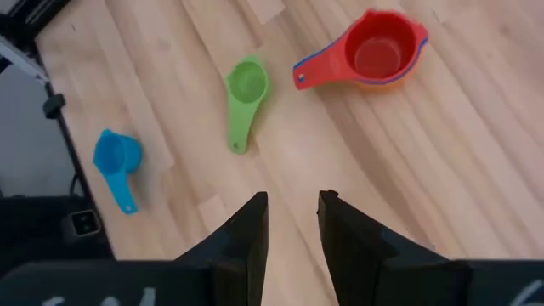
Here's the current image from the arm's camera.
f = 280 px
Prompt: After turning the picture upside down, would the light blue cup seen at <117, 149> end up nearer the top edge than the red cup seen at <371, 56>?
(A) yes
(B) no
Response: (A) yes

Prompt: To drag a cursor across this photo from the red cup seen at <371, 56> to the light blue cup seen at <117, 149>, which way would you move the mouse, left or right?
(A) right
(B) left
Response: (B) left

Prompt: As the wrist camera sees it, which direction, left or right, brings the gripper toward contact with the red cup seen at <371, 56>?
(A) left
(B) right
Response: (B) right

